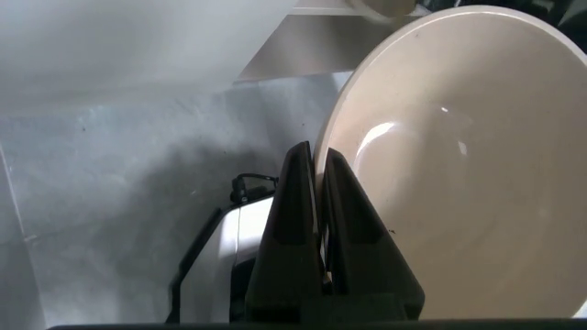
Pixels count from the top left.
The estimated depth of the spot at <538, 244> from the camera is 154 millimetres.
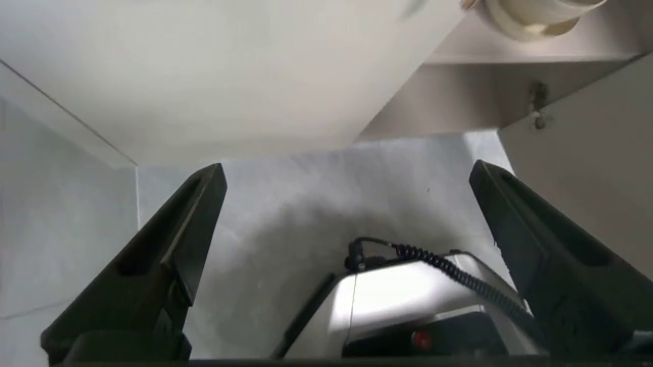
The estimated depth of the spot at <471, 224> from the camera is 846 millimetres.
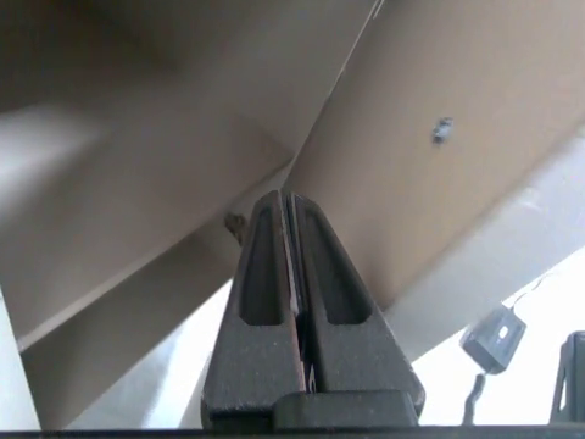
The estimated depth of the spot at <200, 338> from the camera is 741 millimetres.
